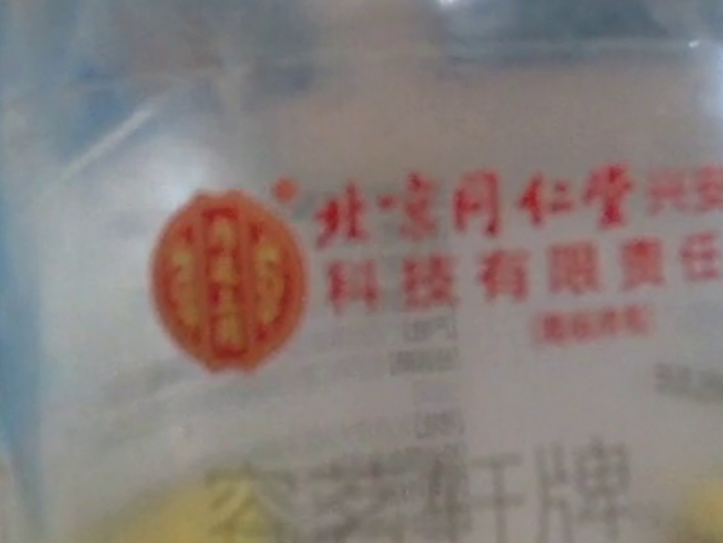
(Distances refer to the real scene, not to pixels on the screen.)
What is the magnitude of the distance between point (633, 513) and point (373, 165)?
2.5 cm

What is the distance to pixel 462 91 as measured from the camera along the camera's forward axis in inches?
2.12

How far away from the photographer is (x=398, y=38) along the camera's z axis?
54 millimetres

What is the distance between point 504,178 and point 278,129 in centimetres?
1.4

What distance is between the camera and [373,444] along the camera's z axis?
5.1 cm

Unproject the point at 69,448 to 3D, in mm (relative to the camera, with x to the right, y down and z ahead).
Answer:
(-18, 11, 57)

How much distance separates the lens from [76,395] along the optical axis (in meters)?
0.06

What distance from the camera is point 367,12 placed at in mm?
55

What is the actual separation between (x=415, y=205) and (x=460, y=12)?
13 millimetres

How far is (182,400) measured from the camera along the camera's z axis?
0.05 metres

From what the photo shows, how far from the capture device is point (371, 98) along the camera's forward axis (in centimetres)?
5.4

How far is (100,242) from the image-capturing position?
0.185 ft

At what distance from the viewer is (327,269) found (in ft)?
0.17

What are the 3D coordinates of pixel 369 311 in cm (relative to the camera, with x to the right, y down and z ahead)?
(0.1, 0.2, 5.2)

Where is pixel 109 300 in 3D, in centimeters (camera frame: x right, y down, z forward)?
(-1.5, 0.2, 5.6)
